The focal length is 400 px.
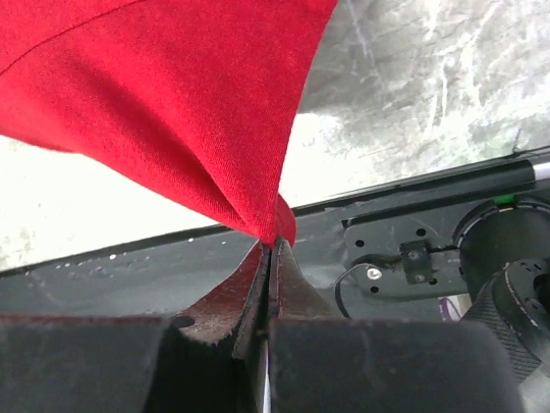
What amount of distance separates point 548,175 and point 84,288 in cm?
37.0

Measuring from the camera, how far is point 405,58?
216 millimetres

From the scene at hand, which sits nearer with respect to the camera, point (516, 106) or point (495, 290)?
point (495, 290)

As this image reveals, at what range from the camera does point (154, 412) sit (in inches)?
1.31

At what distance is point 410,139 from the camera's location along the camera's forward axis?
0.24m

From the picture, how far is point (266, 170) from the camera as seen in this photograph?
6.84 inches

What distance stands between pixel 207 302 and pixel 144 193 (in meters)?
0.23

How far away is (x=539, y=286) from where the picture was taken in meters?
0.14

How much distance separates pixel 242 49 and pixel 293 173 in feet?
0.29

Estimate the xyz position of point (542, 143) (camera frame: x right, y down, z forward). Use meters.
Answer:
(0.152, -0.036, 0.221)

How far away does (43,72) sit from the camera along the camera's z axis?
0.813 feet

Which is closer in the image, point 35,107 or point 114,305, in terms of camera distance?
point 35,107

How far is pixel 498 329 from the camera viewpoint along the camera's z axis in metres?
0.14

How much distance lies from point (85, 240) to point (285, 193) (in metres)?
0.18

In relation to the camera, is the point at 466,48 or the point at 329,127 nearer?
the point at 466,48

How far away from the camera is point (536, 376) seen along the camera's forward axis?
129mm

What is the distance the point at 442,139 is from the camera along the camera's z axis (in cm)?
23.2

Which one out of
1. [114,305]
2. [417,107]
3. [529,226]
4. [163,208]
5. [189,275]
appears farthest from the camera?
[114,305]

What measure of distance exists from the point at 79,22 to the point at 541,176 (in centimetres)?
28.7

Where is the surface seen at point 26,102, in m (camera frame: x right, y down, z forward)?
(-0.160, -0.067, 0.260)

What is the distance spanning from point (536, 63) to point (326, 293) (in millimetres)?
198

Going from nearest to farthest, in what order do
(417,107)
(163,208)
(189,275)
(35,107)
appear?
(417,107) → (35,107) → (163,208) → (189,275)

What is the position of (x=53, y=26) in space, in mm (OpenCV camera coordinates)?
(-134, -109, 242)
